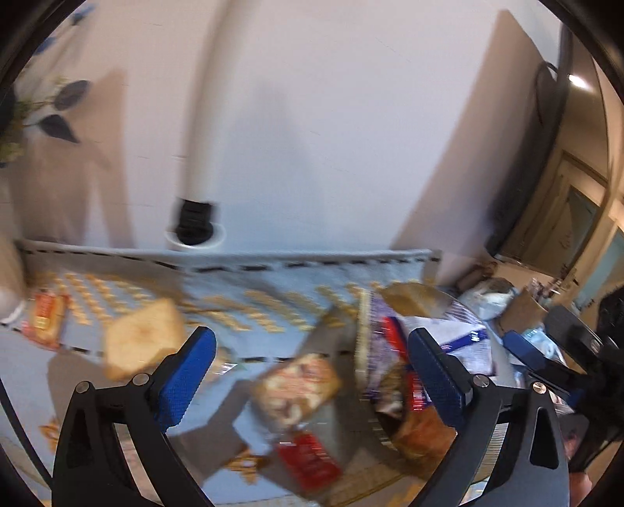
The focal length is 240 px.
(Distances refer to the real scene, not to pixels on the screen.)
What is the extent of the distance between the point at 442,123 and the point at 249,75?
0.827 feet

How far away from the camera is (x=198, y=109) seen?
0.617 feet

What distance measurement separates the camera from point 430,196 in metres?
0.33

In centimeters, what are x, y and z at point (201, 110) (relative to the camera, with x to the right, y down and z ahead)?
(-11.0, -15.0, 18.9)

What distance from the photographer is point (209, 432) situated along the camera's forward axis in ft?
0.52

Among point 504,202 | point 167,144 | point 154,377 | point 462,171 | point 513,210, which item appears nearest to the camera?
point 154,377

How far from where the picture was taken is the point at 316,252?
0.799 feet

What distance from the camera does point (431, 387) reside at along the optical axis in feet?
0.25

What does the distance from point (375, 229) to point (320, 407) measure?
9.98 inches

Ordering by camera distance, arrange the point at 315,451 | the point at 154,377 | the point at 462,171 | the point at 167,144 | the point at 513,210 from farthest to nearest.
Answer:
the point at 462,171 → the point at 513,210 → the point at 167,144 → the point at 315,451 → the point at 154,377

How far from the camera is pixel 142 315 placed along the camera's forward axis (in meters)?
0.17

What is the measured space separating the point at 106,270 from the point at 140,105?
0.19 m

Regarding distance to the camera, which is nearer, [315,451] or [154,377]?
[154,377]

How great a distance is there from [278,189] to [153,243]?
180mm

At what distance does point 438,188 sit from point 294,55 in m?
0.28

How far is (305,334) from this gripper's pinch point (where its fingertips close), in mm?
158

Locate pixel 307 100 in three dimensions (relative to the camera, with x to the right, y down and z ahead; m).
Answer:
(-0.003, -0.166, 0.211)

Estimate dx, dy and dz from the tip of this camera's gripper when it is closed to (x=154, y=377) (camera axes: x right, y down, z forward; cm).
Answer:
(-5.5, 0.7, -6.6)

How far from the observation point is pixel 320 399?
0.19 meters

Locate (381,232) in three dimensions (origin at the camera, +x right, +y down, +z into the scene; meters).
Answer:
(0.108, -0.041, 0.354)

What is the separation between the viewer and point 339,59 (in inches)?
7.26

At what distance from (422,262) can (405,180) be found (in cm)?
13.4

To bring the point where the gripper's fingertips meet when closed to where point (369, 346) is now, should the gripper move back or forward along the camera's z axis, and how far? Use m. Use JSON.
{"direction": "forward", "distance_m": 0.081}

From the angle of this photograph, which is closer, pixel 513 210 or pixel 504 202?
pixel 513 210

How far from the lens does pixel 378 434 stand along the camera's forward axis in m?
0.20

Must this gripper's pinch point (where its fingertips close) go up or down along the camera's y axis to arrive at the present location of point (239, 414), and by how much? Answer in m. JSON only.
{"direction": "down", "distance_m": 0.106}

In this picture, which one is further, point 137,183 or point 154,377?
point 137,183
